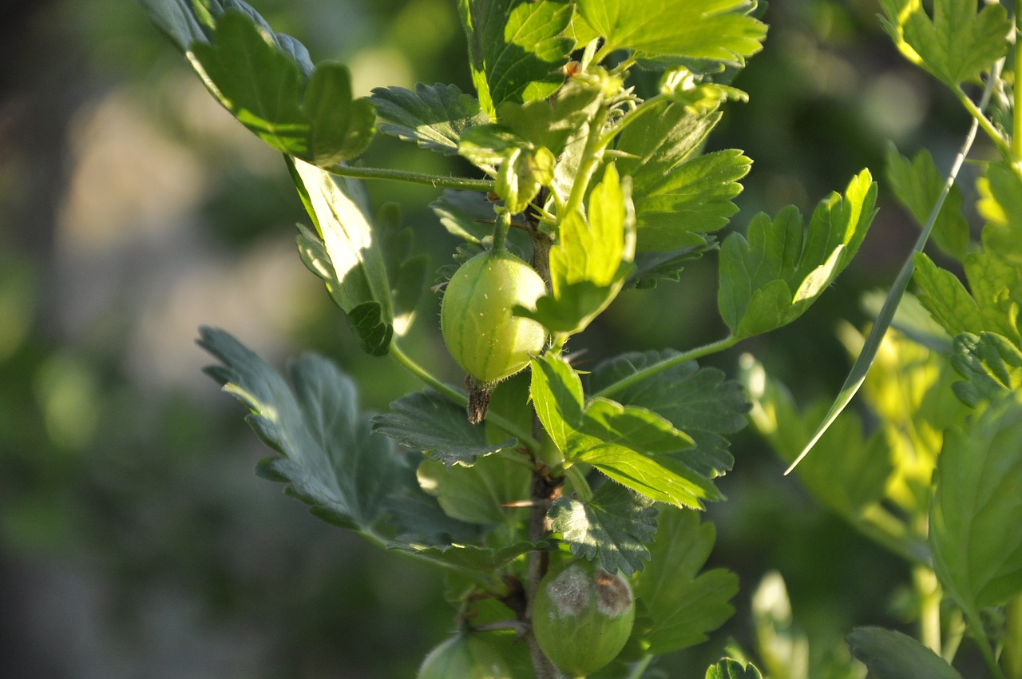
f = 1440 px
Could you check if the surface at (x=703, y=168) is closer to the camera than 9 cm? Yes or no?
no
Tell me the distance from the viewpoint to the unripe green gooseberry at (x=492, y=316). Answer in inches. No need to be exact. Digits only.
7
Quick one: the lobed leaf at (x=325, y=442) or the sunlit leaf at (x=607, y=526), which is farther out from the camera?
lobed leaf
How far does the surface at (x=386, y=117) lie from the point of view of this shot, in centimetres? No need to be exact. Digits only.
18
